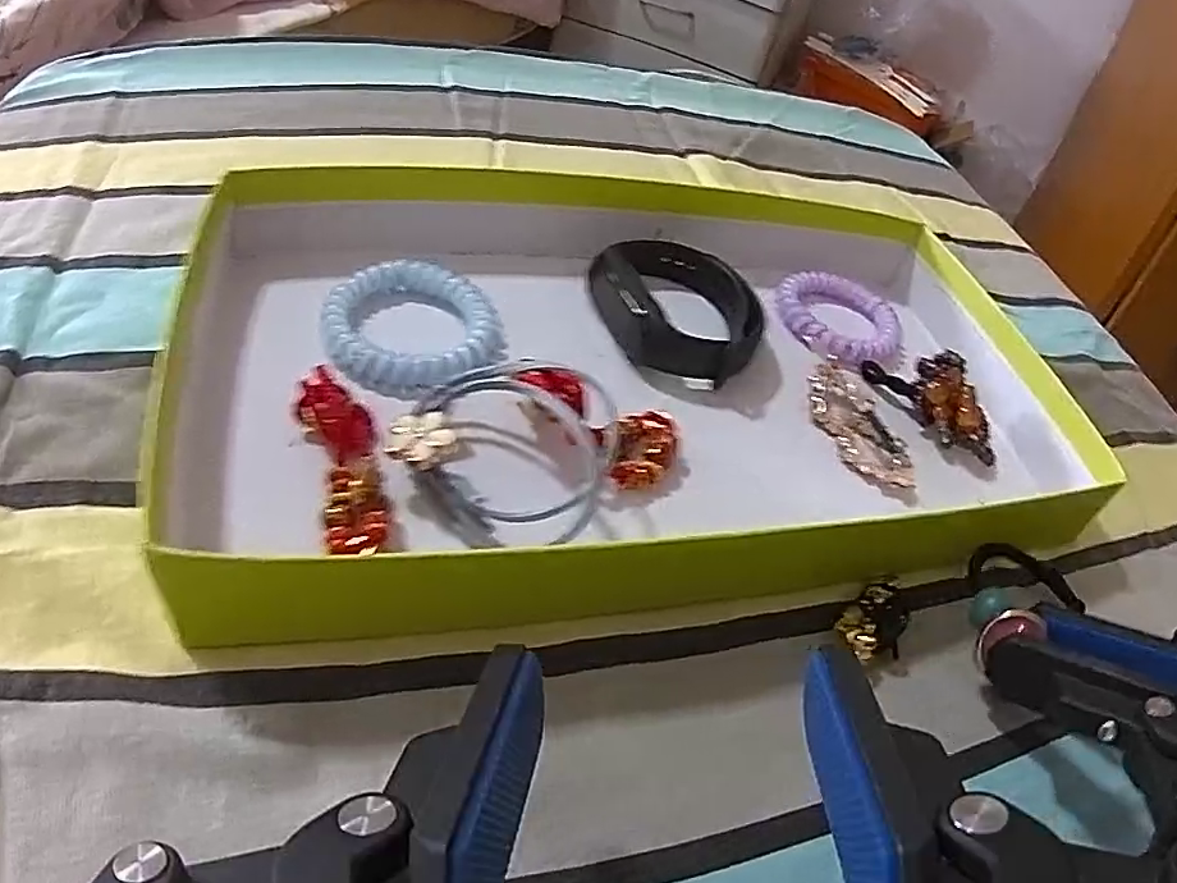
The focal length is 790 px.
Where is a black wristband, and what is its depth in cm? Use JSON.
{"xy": [627, 307], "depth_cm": 23.9}
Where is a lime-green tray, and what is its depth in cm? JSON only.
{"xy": [223, 595], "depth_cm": 13.3}
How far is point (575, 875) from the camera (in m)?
0.14
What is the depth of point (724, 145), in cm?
40.0
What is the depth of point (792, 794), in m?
0.17
